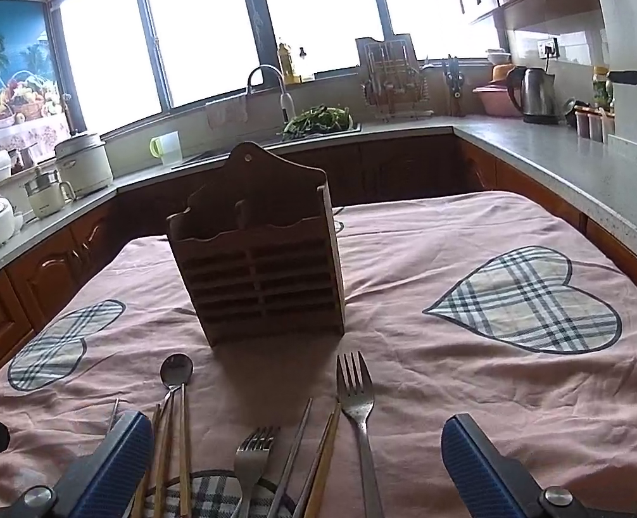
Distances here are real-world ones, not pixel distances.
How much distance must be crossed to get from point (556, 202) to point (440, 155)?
0.825m

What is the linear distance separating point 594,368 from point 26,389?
1.876 ft

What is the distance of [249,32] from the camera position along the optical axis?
193.4 centimetres

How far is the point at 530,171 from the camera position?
67.8cm

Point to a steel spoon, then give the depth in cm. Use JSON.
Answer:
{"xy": [176, 370], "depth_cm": 34.0}

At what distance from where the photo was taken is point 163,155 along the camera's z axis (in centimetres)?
180.6

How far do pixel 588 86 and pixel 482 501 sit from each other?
1.541 metres

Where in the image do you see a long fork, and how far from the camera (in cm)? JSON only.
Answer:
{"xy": [366, 442], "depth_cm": 23.8}

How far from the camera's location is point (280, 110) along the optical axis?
1.870 metres

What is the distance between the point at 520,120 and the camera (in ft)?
4.589

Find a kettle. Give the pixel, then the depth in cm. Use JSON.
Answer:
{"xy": [534, 95], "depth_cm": 123.8}

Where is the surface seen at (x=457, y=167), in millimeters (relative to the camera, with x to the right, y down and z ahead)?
(511, -346, 1352)

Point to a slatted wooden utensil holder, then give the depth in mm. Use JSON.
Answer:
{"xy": [261, 265], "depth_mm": 346}

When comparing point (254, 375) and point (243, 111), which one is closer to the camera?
point (254, 375)

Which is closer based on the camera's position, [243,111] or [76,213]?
[76,213]

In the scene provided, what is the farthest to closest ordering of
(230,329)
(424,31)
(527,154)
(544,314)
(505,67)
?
(424,31), (505,67), (527,154), (230,329), (544,314)

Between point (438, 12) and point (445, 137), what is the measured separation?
1.027 meters

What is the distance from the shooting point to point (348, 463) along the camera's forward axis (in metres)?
0.225

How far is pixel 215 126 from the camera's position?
1.953 metres

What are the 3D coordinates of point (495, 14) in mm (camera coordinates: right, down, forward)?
(728, -1024, 1249)

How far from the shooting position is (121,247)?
61.82 inches
